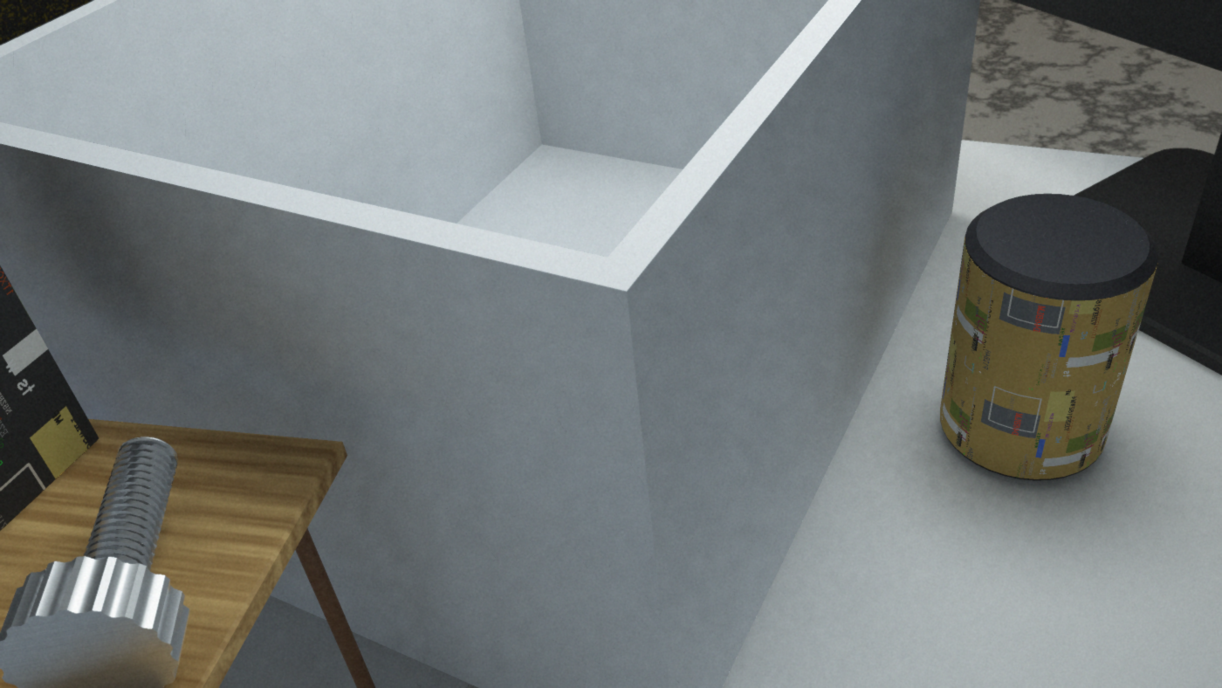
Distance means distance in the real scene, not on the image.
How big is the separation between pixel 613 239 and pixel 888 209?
0.215m

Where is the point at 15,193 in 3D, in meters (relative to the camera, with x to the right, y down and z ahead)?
(-0.199, -0.050, 0.347)

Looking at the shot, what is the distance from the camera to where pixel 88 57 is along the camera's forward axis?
421mm

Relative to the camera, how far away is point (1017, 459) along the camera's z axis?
459 millimetres

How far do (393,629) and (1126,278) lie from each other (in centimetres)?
32.0

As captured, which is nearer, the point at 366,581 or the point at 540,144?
the point at 366,581

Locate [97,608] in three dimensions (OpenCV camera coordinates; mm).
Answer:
(-111, 57, 225)

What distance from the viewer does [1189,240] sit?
55.4 cm

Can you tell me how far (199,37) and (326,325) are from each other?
231 millimetres

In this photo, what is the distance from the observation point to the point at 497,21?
26.27 inches

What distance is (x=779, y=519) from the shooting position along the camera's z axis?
424mm

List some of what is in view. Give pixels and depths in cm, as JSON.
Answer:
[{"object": "can", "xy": [1043, 333], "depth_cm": 41.4}]

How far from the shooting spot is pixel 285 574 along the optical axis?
0.436 m

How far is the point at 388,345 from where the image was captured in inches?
11.70

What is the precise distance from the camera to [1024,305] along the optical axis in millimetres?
410

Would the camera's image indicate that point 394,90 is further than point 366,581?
Yes

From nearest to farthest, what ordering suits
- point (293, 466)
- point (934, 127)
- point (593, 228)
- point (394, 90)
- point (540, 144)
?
point (293, 466), point (934, 127), point (394, 90), point (593, 228), point (540, 144)

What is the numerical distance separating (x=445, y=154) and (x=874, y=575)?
37.2 centimetres
